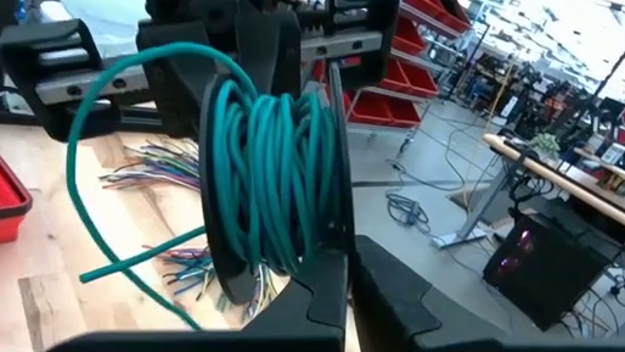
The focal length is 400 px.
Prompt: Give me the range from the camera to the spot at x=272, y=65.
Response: 17.6 centimetres

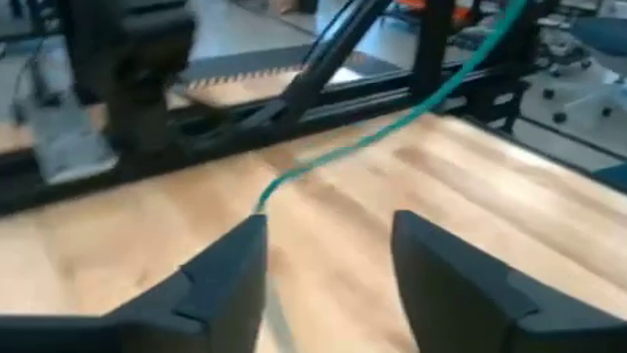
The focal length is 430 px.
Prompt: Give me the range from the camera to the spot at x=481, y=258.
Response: 7.9 centimetres

